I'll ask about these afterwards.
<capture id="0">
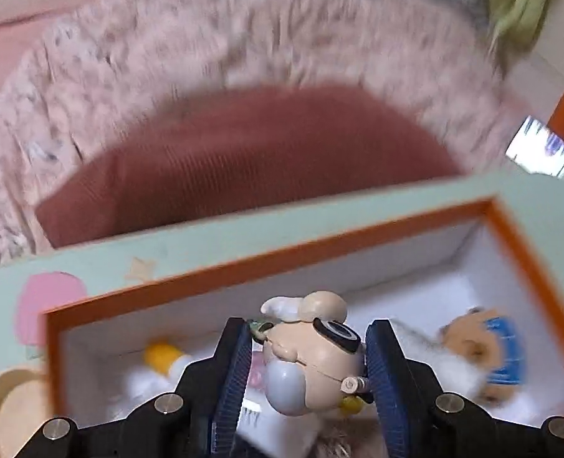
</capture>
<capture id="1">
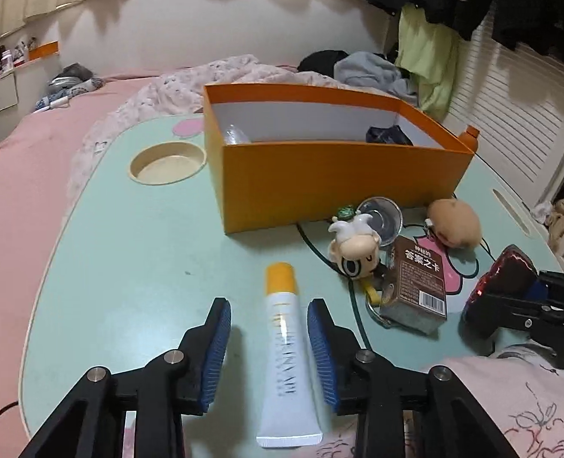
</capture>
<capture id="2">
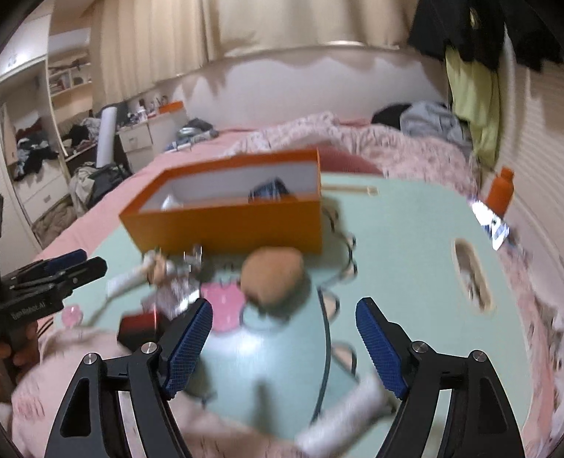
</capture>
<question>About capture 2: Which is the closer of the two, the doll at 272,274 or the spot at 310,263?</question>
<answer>Of the doll at 272,274 and the spot at 310,263, the camera is closer to the doll at 272,274.</answer>
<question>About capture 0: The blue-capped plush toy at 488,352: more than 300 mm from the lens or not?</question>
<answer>Nope.</answer>
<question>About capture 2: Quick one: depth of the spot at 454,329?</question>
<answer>The spot at 454,329 has a depth from the camera of 134 mm.</answer>
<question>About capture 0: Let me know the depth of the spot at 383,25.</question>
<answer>In camera coordinates, the spot at 383,25 has a depth of 733 mm.</answer>
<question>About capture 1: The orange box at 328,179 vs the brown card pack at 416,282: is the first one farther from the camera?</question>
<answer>Yep.</answer>
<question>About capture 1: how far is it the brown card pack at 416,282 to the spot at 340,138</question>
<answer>The vector from the brown card pack at 416,282 to the spot at 340,138 has a length of 207 mm.</answer>
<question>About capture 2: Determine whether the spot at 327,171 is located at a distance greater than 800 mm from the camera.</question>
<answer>Nope.</answer>
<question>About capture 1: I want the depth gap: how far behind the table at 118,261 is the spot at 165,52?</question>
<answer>The spot at 165,52 sits deeper in the scene than the table at 118,261, by 904 mm.</answer>
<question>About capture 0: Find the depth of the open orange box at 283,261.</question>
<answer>The open orange box at 283,261 is at a depth of 174 mm.</answer>
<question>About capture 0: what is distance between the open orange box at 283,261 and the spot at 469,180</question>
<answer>The actual distance between the open orange box at 283,261 and the spot at 469,180 is close to 206 mm.</answer>
